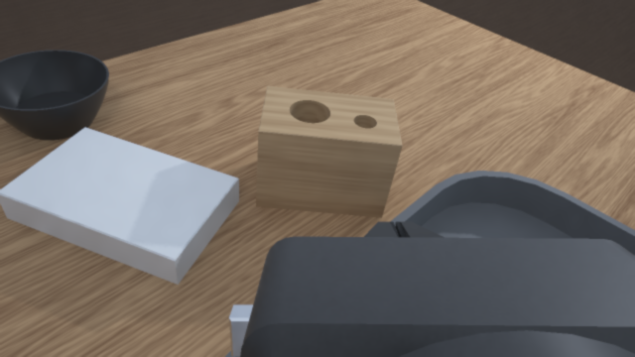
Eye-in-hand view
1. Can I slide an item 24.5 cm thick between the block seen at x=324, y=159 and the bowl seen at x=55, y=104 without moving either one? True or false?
false
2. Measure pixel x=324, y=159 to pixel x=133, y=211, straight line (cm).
~12.0 cm
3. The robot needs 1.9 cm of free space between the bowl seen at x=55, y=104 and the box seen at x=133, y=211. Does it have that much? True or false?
false
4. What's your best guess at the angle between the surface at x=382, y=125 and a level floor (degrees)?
~1°
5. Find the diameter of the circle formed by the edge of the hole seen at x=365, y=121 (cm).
~1.5 cm
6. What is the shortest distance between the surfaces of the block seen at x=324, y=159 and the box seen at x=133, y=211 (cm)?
~1.2 cm
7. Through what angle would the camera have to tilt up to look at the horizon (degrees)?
~41°
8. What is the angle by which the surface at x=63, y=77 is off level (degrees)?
~63°
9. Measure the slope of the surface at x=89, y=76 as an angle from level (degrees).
~66°
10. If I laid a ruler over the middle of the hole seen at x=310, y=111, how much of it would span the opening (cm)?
~2.7 cm
